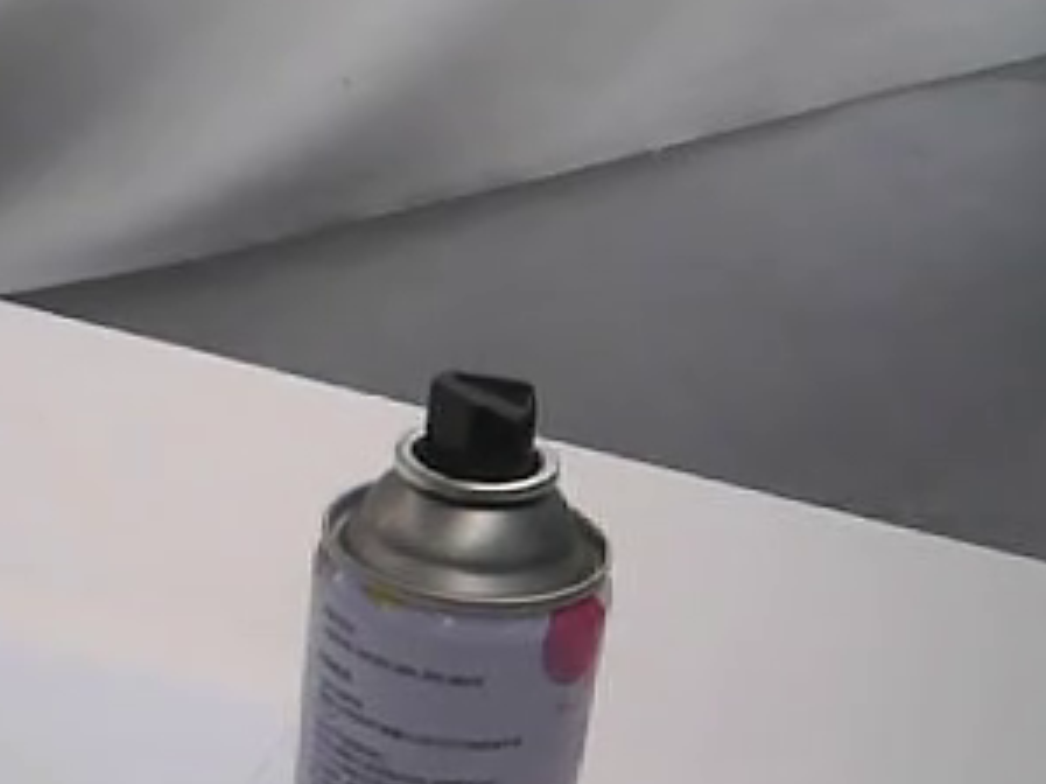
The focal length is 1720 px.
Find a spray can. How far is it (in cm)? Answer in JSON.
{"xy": [456, 568], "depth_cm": 31.9}
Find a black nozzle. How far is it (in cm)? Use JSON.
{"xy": [481, 439], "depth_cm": 32.1}
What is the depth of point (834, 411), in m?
0.967
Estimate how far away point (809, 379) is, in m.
0.963
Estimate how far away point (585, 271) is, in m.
0.973
